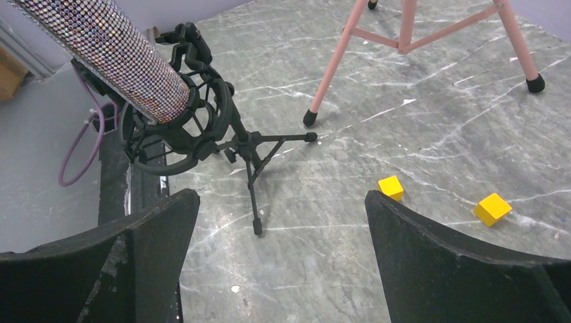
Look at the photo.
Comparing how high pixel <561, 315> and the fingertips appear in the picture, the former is lower.
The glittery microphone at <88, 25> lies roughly 0.139 m from the fingertips.
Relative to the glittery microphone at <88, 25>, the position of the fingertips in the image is lower.
